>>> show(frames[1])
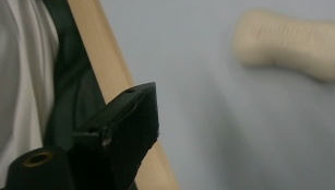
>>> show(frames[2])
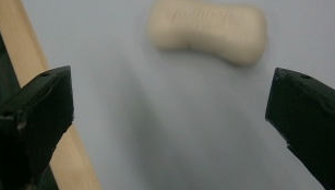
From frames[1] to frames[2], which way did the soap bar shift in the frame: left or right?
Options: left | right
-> left
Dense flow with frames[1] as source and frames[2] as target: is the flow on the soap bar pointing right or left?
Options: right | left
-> left
